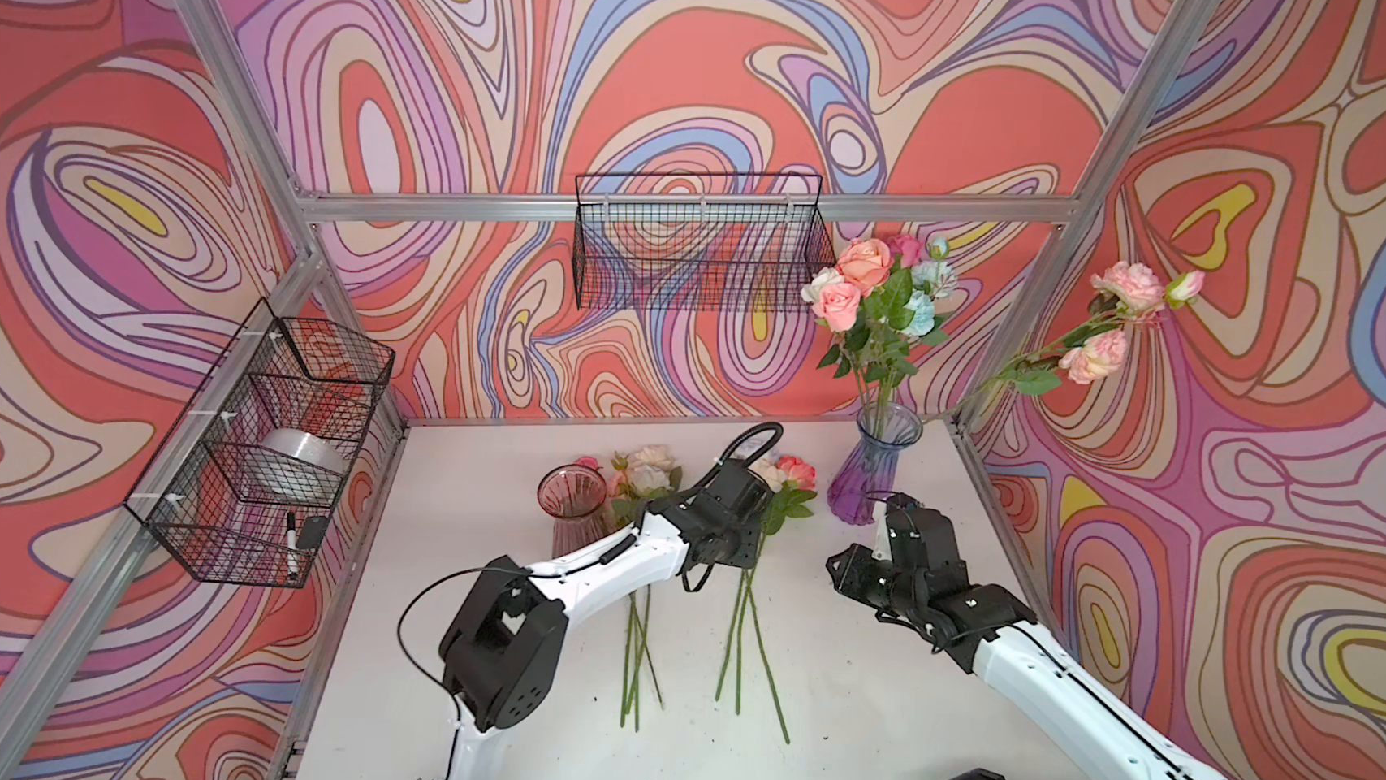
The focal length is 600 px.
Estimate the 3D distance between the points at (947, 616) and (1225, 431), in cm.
45.2
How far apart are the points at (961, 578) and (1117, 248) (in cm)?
61.1
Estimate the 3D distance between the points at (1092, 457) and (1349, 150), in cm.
44.7
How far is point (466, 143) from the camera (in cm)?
87.2
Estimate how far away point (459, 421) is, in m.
1.271
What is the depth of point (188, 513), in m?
0.671
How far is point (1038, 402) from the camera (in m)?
1.052
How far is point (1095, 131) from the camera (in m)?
0.857
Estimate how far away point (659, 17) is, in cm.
76.6
